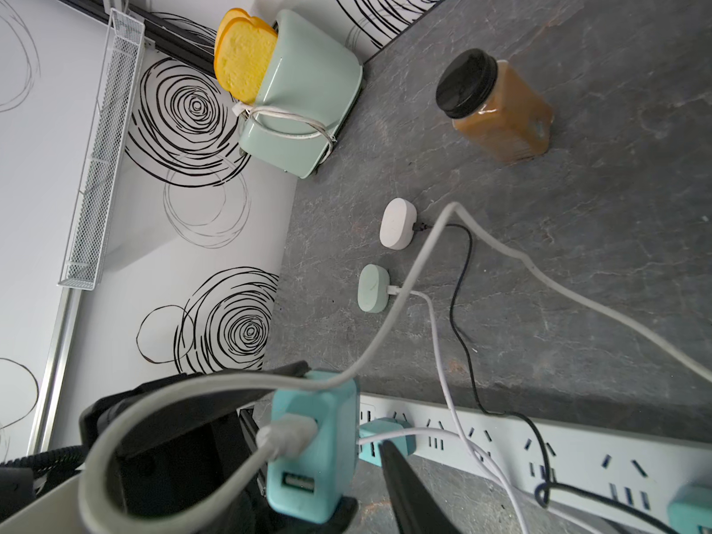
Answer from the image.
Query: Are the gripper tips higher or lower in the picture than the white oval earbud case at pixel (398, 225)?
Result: The gripper tips are lower in the picture.
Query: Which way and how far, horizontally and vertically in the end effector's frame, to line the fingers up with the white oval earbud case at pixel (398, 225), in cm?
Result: The sideways and vertical offset from the gripper's axis to the white oval earbud case at pixel (398, 225) is 8.9cm to the right and 4.3cm down.
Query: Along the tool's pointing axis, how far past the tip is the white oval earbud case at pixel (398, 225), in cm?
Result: The white oval earbud case at pixel (398, 225) is 30.8cm ahead.
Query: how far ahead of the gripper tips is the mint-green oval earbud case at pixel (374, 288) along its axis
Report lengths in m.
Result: It's 0.280m.
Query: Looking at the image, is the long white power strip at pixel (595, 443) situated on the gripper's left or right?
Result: Pretty sure it's right.
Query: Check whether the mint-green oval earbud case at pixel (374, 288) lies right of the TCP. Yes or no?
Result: Yes.
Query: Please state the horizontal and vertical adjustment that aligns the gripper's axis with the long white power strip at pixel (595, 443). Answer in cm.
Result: The alignment correction needed for the long white power strip at pixel (595, 443) in the gripper's frame is 16.3cm to the right and 8.6cm down.
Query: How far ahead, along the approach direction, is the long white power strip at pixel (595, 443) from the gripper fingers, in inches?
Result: Close to 2.2in.
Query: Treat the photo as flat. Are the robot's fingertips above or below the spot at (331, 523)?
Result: The robot's fingertips appear above the spot at (331, 523) in the photo.
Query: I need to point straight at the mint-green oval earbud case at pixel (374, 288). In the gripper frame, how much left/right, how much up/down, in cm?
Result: The alignment correction needed for the mint-green oval earbud case at pixel (374, 288) in gripper coordinates is 6.0cm to the right and 11.6cm down.
